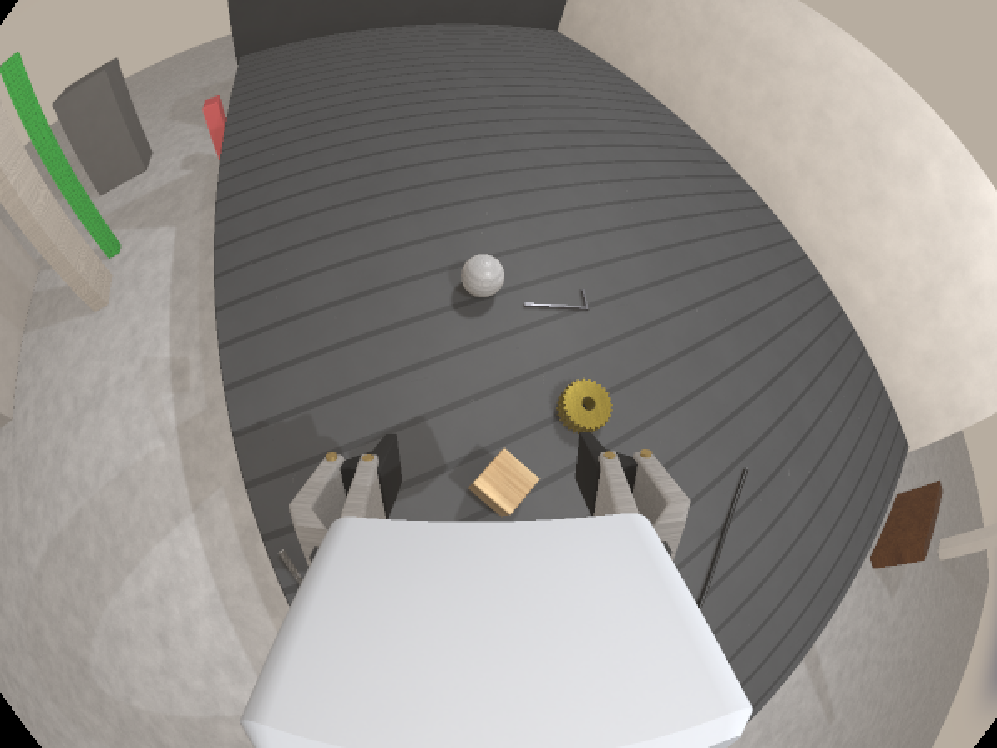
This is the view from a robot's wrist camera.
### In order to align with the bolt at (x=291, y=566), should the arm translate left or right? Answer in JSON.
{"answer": "left"}

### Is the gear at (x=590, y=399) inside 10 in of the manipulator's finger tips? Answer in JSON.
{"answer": true}

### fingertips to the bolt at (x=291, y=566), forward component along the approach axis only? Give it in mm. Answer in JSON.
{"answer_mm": 34}

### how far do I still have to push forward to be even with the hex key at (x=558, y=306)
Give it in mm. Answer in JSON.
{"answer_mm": 220}

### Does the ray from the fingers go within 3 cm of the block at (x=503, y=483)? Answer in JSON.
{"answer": false}

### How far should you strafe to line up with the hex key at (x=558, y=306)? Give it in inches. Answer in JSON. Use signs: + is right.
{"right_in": 2.8}

